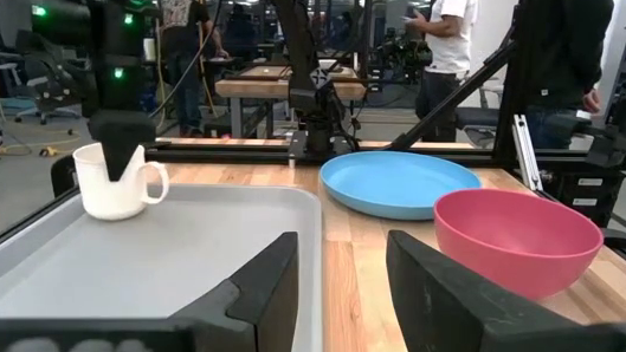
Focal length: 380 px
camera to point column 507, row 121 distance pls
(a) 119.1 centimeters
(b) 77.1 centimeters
(b) 77.1 centimeters

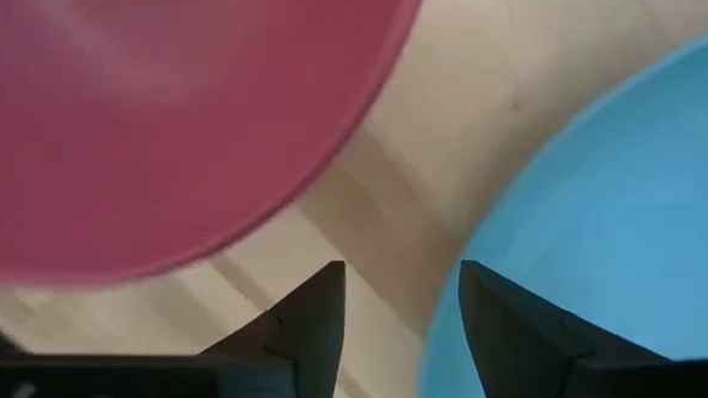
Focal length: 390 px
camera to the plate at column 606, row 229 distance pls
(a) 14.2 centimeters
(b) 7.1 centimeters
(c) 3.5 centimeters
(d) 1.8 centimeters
(a) 14.2 centimeters

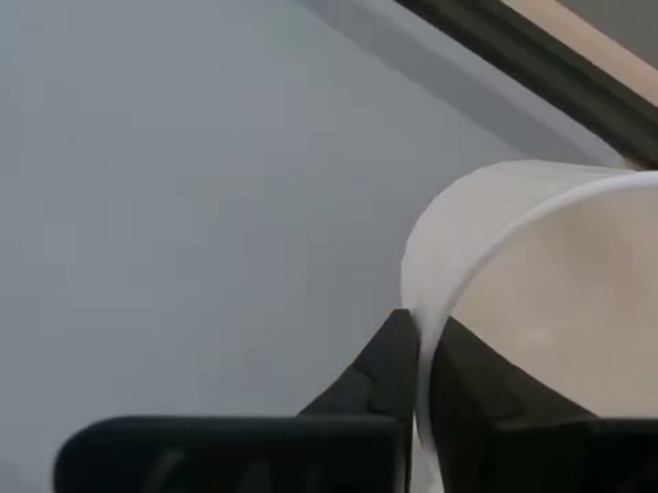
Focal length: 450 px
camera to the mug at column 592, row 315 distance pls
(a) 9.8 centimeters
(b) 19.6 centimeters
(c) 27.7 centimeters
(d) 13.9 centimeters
(d) 13.9 centimeters

